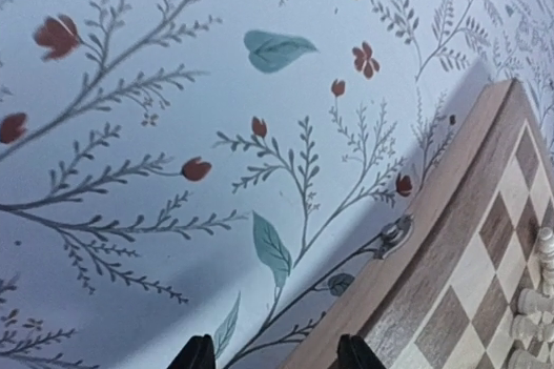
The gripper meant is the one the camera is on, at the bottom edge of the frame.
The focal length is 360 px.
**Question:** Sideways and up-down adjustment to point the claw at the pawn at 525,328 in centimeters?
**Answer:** right: 14.7 cm; down: 6.7 cm

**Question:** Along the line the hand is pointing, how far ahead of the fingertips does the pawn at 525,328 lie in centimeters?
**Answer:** 4.5 cm

